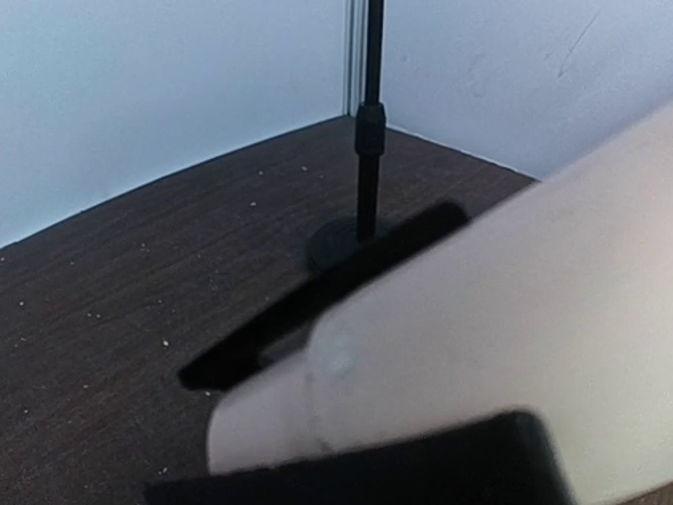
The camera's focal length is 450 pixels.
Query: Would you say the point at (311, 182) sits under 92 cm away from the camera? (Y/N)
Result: Y
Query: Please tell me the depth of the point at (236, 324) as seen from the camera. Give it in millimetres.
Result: 352 mm
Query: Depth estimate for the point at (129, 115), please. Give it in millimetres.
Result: 539 mm
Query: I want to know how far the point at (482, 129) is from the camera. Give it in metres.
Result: 0.684 m
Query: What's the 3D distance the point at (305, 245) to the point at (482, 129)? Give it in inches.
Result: 16.1 in
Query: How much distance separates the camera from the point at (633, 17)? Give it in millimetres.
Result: 441 mm
